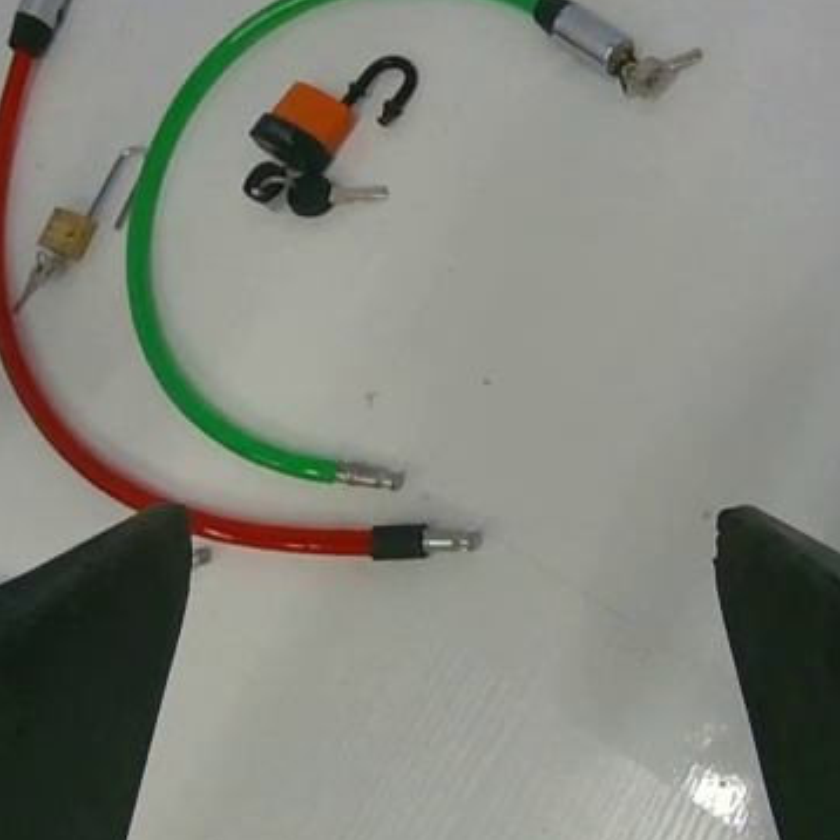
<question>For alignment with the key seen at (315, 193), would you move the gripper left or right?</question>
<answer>Pretty sure it's left.</answer>
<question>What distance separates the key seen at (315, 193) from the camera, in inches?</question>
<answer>Roughly 19.4 in from the viewpoint.</answer>
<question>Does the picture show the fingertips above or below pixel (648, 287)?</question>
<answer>In the picture, the fingertips are below pixel (648, 287).</answer>
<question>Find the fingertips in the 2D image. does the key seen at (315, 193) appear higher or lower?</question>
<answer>In the 2D image, the key seen at (315, 193) appears higher than the fingertips.</answer>
